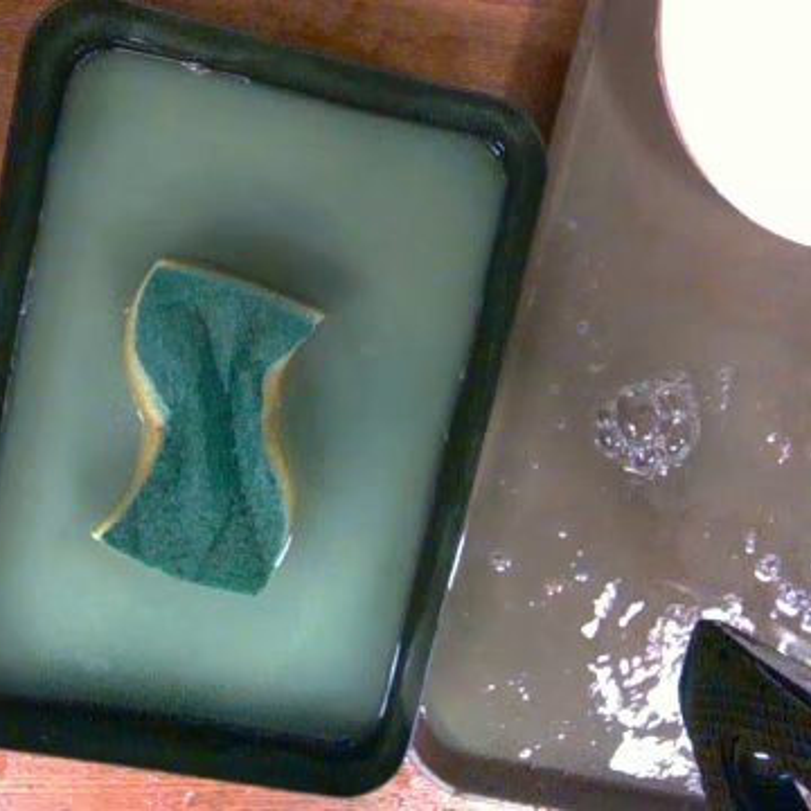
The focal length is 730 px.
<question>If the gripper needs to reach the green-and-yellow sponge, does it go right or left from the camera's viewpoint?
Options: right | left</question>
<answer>left</answer>
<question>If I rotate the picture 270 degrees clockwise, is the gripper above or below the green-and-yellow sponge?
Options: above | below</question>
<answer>above</answer>
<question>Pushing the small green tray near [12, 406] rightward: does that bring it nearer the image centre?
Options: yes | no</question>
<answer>yes</answer>
